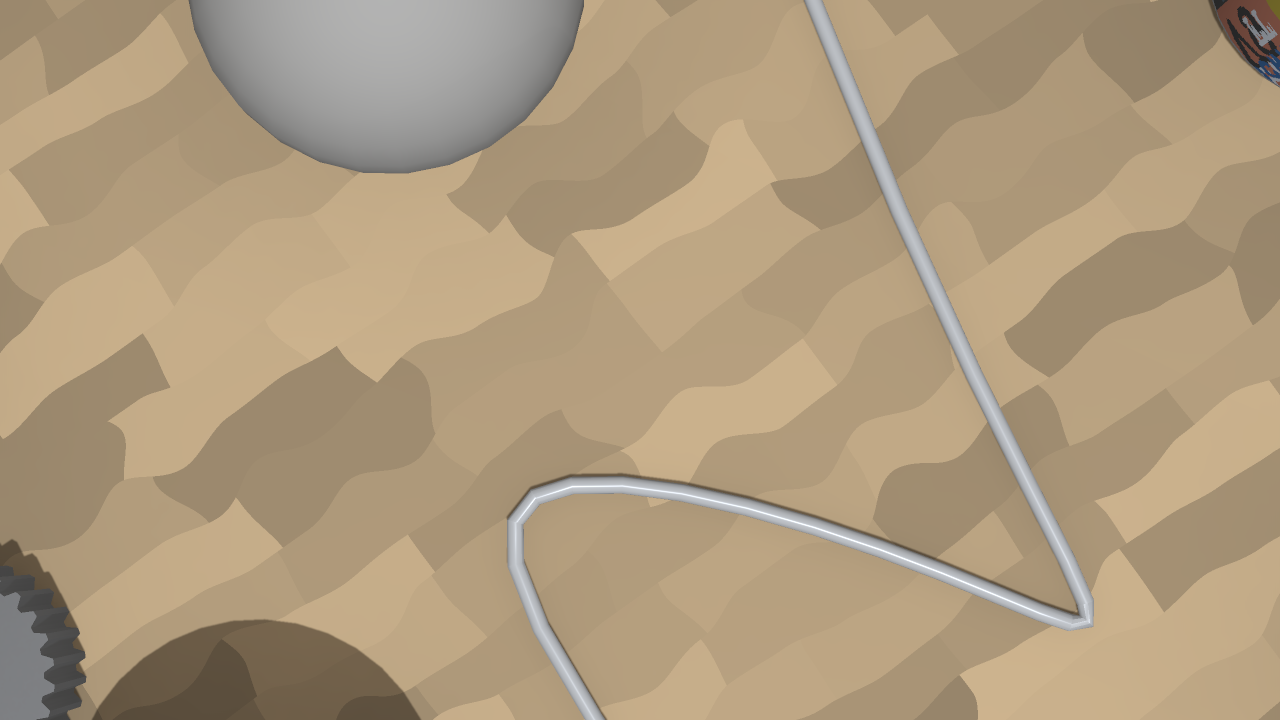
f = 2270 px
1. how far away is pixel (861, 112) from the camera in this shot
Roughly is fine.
41cm.
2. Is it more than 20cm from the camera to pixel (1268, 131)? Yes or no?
Yes.
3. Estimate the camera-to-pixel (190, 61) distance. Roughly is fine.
41cm.
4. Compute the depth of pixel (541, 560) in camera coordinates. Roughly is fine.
41cm.
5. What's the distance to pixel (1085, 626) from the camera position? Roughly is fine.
40cm.
